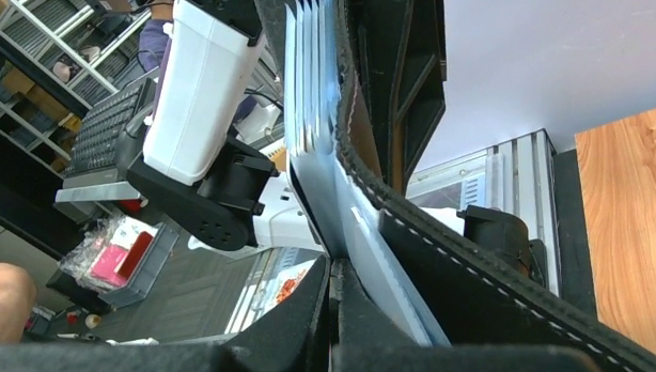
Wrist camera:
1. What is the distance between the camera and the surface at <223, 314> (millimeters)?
Depth: 2498 mm.
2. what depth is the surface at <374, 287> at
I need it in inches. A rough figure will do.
Close to 5 in.
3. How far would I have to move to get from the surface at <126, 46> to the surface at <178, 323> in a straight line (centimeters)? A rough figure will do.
Approximately 266 cm.
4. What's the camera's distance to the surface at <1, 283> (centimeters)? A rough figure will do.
Close to 86 cm.
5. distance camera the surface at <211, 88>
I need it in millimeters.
Maybe 330 mm.
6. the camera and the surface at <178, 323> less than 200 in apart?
Yes
